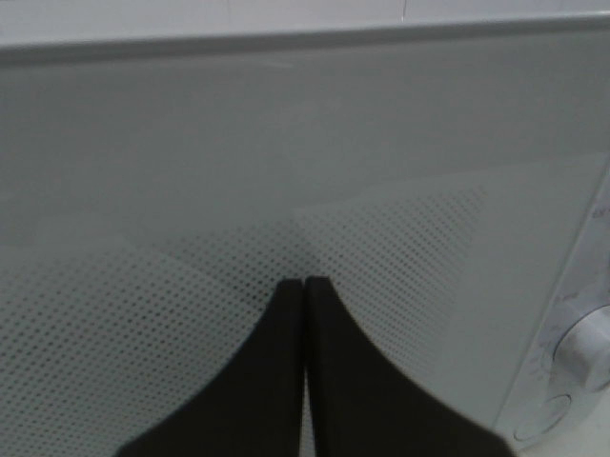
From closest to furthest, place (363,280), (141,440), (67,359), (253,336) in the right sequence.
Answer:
(141,440) < (253,336) < (67,359) < (363,280)

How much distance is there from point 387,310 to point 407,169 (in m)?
0.05

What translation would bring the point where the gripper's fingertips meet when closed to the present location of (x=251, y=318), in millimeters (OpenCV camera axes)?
(-14, -2, 6)

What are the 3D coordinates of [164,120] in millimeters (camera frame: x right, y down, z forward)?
(-29, -18, 97)

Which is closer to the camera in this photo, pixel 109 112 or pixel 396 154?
pixel 109 112

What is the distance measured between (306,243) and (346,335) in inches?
1.51

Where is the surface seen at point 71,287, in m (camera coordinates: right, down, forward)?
(-0.050, 0.017, 0.104)

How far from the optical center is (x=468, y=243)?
14.8 centimetres

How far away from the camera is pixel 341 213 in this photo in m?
0.12

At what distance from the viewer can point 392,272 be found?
141mm

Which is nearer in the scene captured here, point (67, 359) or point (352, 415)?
point (352, 415)

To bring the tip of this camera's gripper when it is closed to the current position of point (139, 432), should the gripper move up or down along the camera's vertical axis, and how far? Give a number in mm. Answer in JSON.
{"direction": "down", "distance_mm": 29}

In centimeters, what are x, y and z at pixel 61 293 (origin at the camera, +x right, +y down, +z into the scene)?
(-5.3, 1.9, 10.3)

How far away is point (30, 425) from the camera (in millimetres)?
114

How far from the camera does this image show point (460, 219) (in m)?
0.14

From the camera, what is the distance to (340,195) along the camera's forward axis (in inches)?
4.77

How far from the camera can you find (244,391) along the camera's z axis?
2.82 inches

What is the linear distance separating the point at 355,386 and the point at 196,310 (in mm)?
58

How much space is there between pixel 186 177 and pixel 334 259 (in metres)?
0.05

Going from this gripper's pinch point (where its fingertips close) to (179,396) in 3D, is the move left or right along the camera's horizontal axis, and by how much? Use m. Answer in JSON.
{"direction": "left", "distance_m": 0.033}

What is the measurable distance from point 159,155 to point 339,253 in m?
0.06

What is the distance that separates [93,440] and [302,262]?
7.1 centimetres

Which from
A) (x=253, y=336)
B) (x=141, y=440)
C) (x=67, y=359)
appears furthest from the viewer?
(x=67, y=359)

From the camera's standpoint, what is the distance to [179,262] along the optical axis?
0.11 m

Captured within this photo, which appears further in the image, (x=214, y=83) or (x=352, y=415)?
(x=214, y=83)

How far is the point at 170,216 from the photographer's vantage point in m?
0.11

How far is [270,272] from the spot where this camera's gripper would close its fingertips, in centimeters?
1.7
